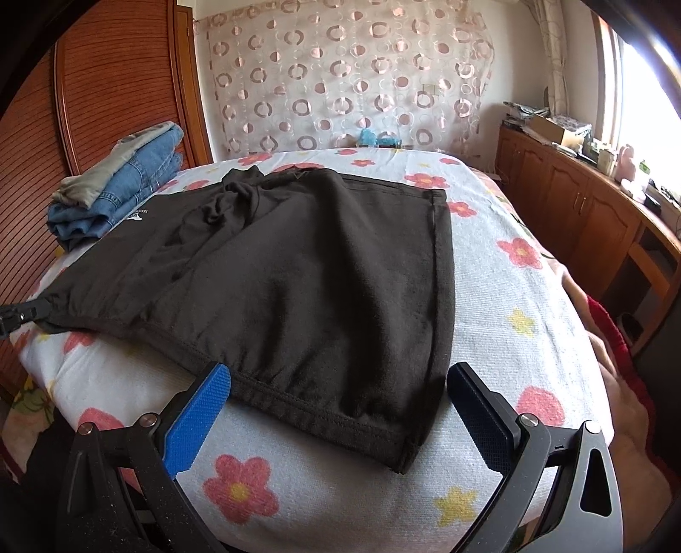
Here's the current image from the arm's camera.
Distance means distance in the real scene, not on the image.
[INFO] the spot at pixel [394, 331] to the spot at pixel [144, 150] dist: 44.7 centimetres.
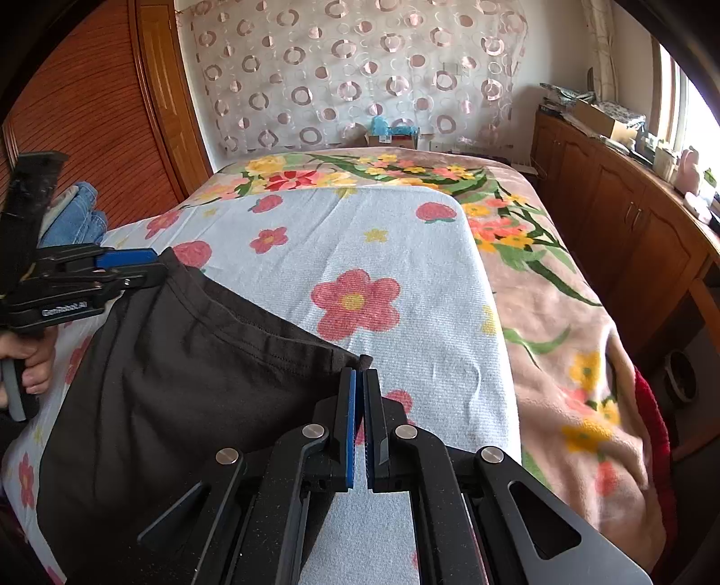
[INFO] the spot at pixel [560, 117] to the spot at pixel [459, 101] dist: 64.0 centimetres.
